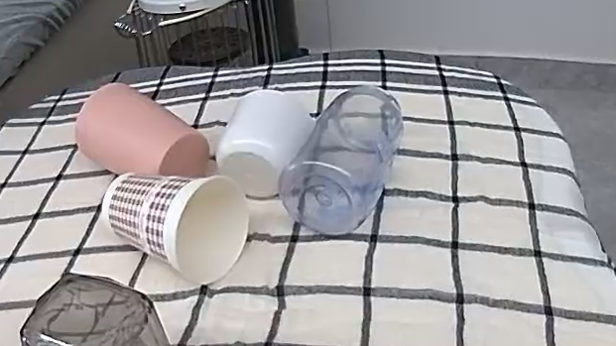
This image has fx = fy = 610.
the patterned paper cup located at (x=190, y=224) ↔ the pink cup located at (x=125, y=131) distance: 0.133 meters.
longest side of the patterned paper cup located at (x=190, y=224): 0.097 meters.
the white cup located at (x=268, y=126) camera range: 0.449 meters.
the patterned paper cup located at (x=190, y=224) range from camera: 0.380 meters.
